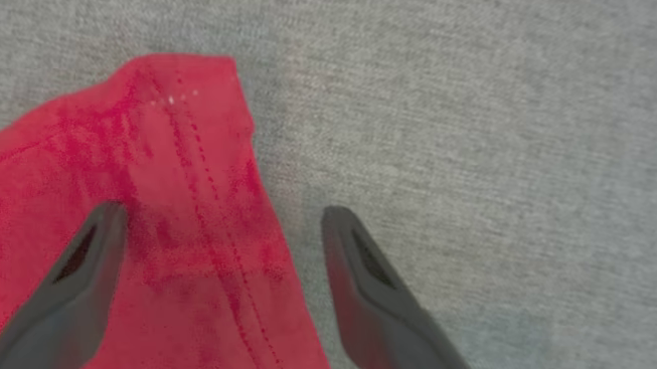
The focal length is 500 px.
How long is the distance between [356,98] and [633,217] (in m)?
0.08

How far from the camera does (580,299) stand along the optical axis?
0.14 metres

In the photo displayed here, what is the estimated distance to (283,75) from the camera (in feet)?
0.41

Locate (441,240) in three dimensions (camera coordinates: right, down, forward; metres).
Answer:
(0.027, 0.014, 0.136)

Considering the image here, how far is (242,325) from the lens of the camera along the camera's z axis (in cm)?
12.4

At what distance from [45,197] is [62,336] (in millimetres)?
55

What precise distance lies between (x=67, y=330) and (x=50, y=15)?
0.271 feet

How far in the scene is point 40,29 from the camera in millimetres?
110

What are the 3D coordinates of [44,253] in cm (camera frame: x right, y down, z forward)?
(-7.0, 1.8, 11.1)

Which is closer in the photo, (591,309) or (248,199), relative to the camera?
(248,199)

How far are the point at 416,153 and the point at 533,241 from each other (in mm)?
37

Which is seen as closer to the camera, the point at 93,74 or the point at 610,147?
the point at 93,74

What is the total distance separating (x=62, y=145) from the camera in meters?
0.11

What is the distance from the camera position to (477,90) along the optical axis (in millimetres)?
133

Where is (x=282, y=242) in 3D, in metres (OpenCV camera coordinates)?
(-0.012, 0.015, 0.124)

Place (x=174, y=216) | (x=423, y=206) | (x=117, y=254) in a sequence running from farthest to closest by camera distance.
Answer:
(x=423, y=206) > (x=174, y=216) > (x=117, y=254)

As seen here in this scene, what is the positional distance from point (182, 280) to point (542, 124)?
97 mm

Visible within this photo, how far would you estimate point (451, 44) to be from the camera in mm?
130

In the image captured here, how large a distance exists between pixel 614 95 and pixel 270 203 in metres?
0.09

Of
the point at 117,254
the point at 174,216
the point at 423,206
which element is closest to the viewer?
the point at 117,254

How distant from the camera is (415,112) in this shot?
0.428ft

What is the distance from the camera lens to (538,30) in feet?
0.44
